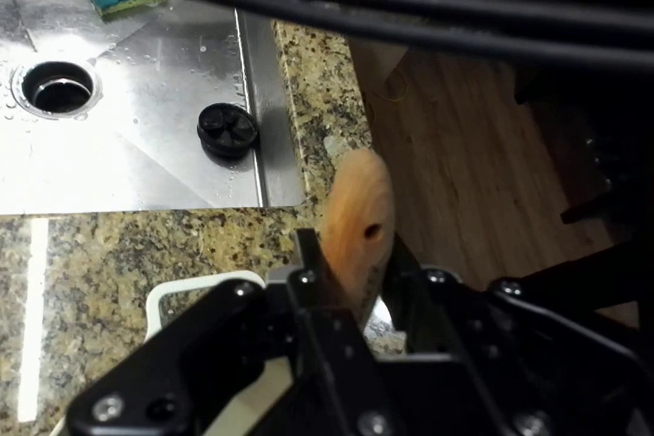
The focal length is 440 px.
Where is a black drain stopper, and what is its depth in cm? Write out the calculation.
Position in the image: (227, 129)
Opposite edges: (197, 130), (258, 130)
Apparent size = 258 - 197 = 61 px
True size ~ 8.6 cm
Depth = focal length * true size / apparent size = 440 * 8.6 / 61 = 62.0 cm
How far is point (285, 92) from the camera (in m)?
0.51
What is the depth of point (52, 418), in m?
0.33
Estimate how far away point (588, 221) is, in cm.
168.6
